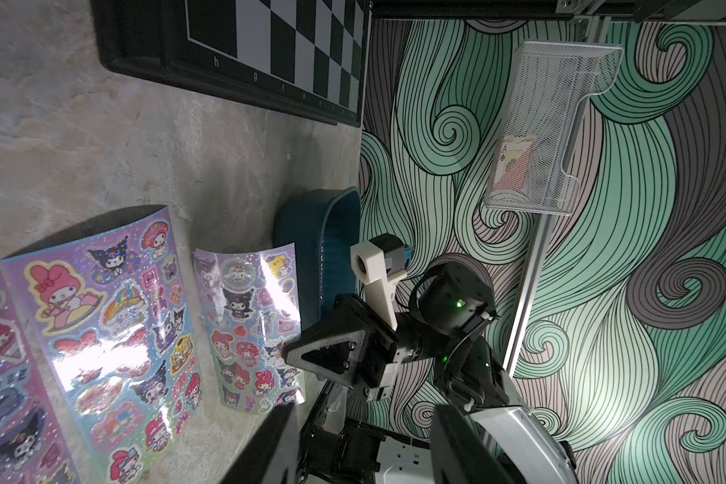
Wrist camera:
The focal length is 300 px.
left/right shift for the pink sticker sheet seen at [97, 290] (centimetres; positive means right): -15.4
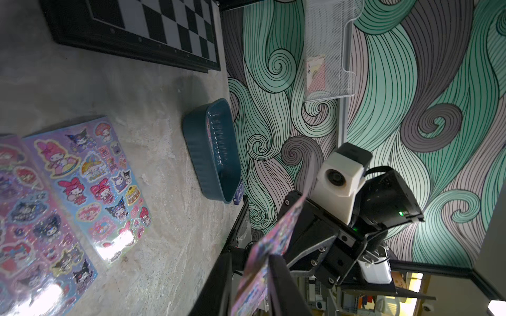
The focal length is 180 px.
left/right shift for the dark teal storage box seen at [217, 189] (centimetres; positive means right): -7.9
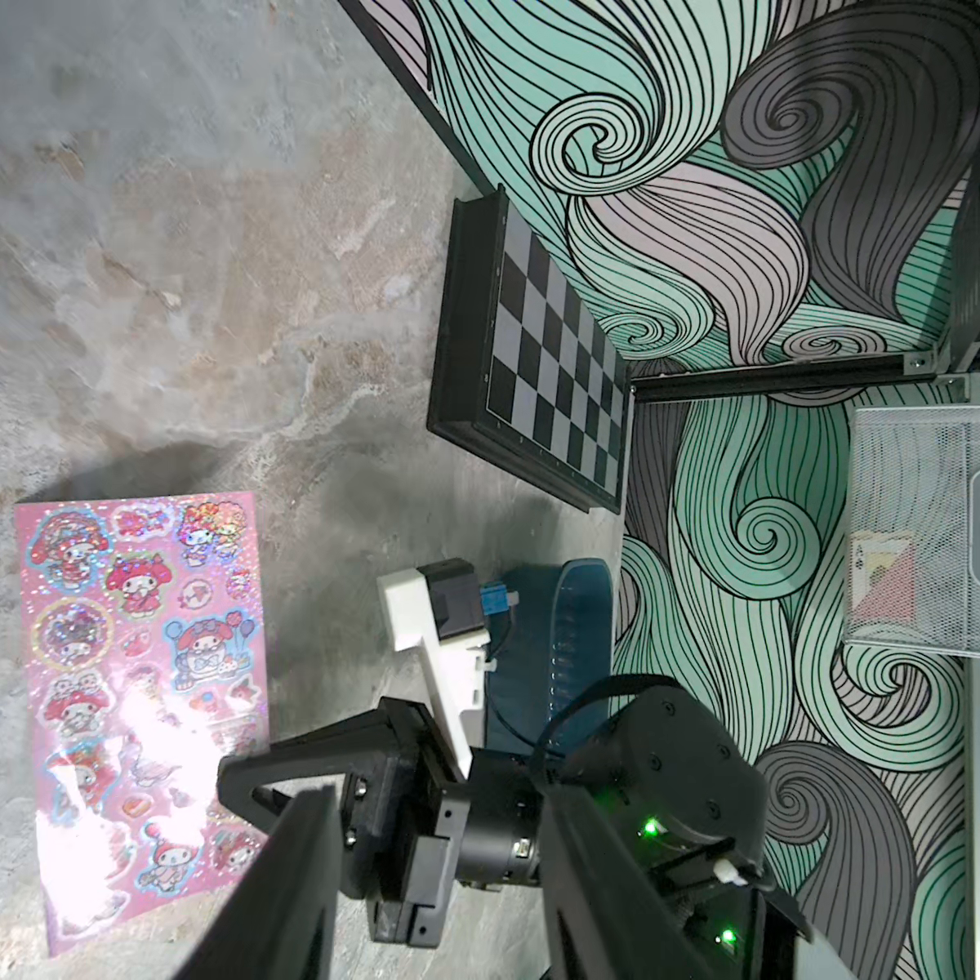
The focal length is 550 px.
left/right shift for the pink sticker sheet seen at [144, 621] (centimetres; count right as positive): -12.0
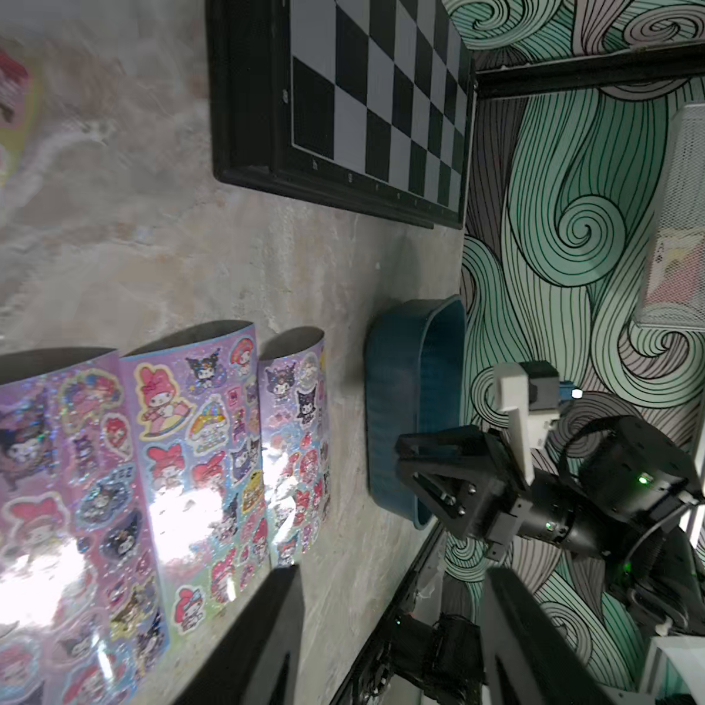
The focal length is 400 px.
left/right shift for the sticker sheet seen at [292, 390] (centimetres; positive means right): -7.7
